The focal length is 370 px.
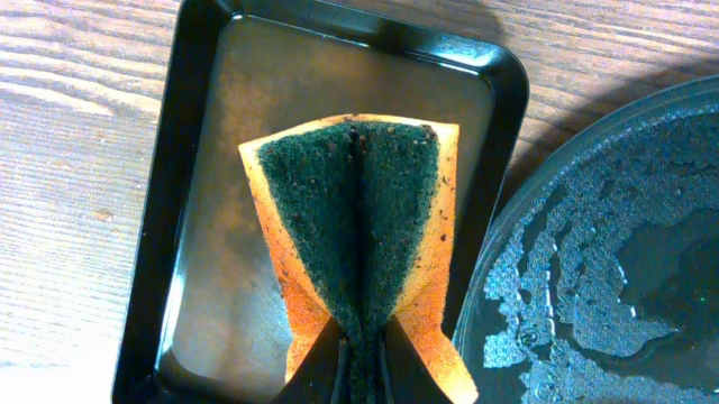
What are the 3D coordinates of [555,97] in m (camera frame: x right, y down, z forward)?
(0.120, -0.066, 0.226)

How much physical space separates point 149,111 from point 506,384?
298 millimetres

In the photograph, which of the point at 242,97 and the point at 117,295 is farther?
the point at 117,295

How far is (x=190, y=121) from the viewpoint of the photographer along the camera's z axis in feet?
0.711

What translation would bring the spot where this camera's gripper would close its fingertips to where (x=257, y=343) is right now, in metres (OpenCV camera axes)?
(-0.071, 0.063, 0.154)

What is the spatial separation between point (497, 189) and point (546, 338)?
4.59 inches

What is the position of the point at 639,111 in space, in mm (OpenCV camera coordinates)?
(162, -54, 211)

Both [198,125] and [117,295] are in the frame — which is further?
[117,295]

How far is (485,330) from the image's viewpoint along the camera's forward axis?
24.1 centimetres

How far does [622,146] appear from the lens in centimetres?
22.3

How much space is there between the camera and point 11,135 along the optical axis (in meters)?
0.239

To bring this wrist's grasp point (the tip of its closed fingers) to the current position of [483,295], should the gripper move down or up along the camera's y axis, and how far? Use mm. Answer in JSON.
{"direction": "down", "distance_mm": 27}

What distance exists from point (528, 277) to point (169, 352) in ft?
0.816

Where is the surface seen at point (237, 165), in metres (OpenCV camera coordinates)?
(-0.080, -0.024, 0.233)

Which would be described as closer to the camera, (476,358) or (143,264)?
(143,264)

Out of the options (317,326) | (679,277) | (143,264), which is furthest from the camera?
(679,277)

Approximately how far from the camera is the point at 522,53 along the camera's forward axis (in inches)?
8.78

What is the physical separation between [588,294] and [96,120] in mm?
341

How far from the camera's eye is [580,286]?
236 millimetres

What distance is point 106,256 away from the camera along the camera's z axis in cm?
24.8

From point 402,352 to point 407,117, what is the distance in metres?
0.176

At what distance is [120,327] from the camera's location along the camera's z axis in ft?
0.834

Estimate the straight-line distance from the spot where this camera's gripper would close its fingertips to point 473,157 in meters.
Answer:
0.161

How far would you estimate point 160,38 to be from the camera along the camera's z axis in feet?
0.749

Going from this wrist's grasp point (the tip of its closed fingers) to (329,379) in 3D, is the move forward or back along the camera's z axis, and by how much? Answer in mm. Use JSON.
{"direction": "back", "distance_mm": 34}

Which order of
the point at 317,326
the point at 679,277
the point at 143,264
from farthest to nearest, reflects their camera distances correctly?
the point at 679,277, the point at 143,264, the point at 317,326

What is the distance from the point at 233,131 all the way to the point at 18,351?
226mm
